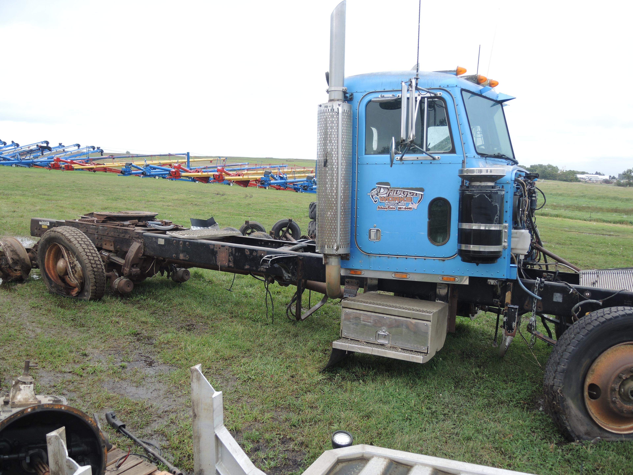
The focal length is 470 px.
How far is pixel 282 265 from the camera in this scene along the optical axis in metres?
5.15

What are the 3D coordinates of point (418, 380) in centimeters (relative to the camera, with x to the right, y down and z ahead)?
(94, 132, 438)

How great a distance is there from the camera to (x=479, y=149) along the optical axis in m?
4.27

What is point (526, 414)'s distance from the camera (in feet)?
12.6

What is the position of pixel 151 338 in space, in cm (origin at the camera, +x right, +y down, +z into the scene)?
(-183, 112, 525)

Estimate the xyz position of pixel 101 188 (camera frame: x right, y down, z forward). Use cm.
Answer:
(-1108, -253, 2444)

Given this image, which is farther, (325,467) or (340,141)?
(340,141)

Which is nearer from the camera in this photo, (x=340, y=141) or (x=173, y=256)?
(x=340, y=141)

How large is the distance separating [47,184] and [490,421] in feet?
84.0

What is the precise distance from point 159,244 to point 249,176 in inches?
1089

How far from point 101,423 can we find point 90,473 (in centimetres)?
204

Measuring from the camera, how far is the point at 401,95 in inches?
158

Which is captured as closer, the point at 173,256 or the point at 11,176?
the point at 173,256

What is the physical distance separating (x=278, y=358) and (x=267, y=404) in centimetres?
91

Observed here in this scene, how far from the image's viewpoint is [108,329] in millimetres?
5371

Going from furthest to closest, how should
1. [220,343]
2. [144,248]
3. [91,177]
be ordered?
[91,177] → [144,248] → [220,343]

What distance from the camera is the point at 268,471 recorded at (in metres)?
3.14

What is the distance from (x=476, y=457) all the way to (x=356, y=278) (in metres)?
1.96

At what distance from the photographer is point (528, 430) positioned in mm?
3623

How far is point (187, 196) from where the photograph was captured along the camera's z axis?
23.2 meters

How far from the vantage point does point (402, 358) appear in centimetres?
398

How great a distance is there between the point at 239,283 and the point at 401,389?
161 inches

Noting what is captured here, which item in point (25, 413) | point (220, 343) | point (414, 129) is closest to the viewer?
point (25, 413)
